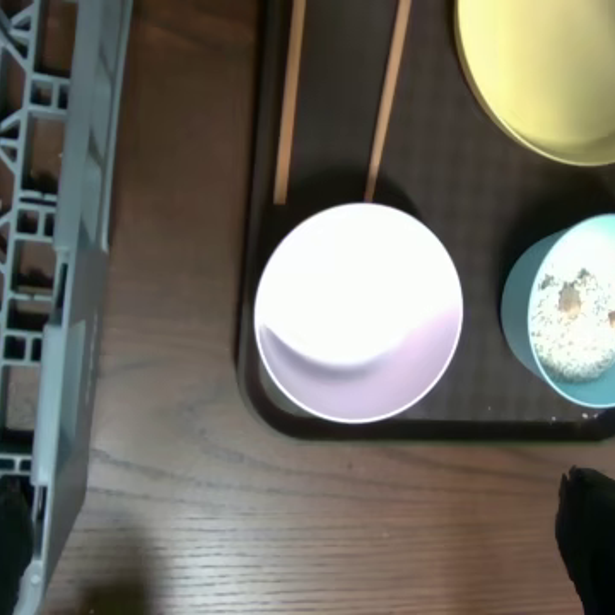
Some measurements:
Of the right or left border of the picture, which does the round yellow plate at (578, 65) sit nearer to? Right.
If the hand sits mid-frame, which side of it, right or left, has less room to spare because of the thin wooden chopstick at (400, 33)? Right.
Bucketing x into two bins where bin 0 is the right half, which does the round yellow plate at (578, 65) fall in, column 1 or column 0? Column 0.
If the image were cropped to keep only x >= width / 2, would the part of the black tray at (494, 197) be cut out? No.
